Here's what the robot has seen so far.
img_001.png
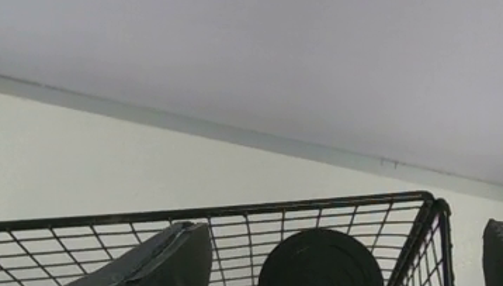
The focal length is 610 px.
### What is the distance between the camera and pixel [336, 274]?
15.1 centimeters

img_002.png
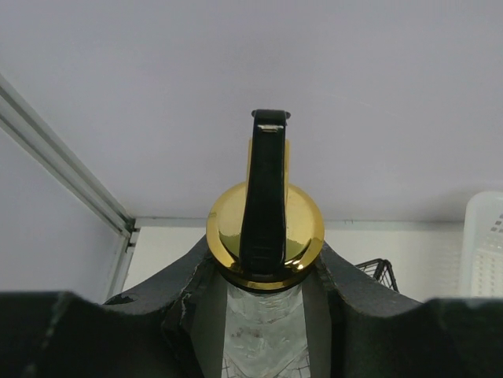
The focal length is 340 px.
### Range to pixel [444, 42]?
29.6 centimeters

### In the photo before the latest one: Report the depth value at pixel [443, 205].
21.9 centimeters

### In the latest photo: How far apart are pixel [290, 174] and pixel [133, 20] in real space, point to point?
27.3 centimeters

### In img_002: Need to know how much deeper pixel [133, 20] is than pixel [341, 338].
25.2 centimeters

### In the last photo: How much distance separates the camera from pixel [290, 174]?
49.0 centimeters

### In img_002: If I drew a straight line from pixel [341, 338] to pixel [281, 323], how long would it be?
6.8 centimeters

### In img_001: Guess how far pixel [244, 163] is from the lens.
51.8 centimeters

